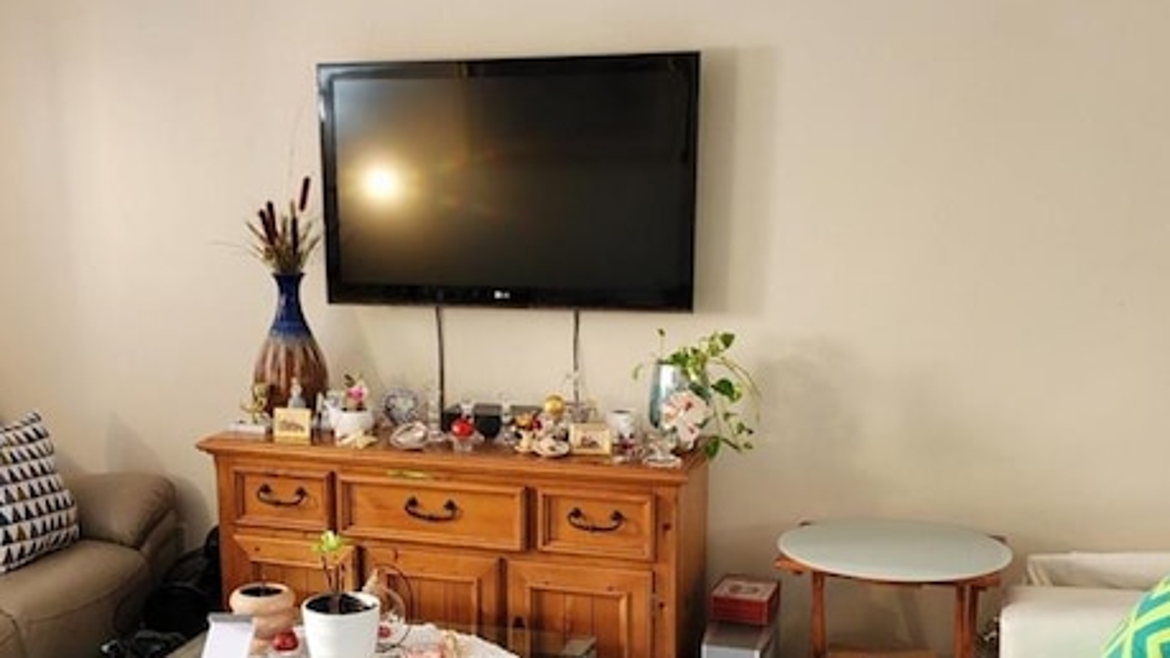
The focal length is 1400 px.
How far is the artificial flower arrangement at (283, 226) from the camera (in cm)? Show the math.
Opposite edges: (302, 178), (302, 275)
Actual size ≈ 25.8 cm
Size in pixels = 275 - 178 = 97 px
Distance from the camera = focal length × actual size / size in pixels = 1400 × 25.8 / 97 = 372.4 cm
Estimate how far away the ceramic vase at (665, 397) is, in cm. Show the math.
Opposite edges: (666, 359), (661, 428)
Actual size ≈ 16.9 cm
Size in pixels = √((666 - 661)² + (428 - 359)²) = 69 px
Distance from the camera = focal length × actual size / size in pixels = 1400 × 16.9 / 69 = 342.9 cm
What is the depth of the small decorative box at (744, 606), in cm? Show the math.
Opposite edges: (708, 603), (779, 603)
Actual size ≈ 16.5 cm
Size in pixels = 779 - 708 = 71 px
Distance from the camera = focal length × actual size / size in pixels = 1400 × 16.5 / 71 = 325.4 cm
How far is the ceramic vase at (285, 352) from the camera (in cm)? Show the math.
Opposite edges: (287, 272), (287, 406)
Actual size ≈ 35.1 cm
Size in pixels = 406 - 272 = 134 px
Distance from the camera = focal length × actual size / size in pixels = 1400 × 35.1 / 134 = 366.7 cm
